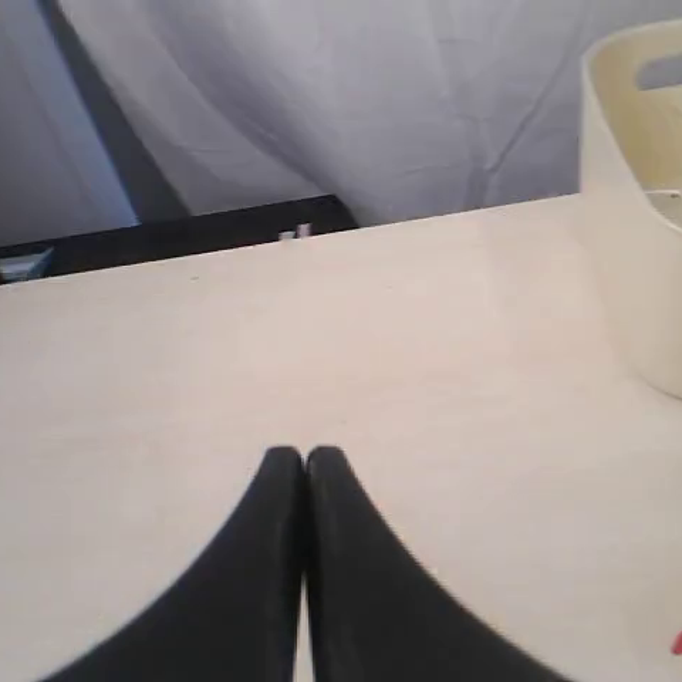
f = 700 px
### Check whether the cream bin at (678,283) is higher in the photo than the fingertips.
Yes.

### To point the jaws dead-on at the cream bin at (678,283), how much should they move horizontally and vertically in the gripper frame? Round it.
Move the gripper 20 cm to the right and 5 cm down.

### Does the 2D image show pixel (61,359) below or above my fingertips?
Pixel (61,359) appears above the fingertips in the 2D image.

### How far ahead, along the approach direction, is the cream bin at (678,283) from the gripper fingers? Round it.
Around 26 cm to go.

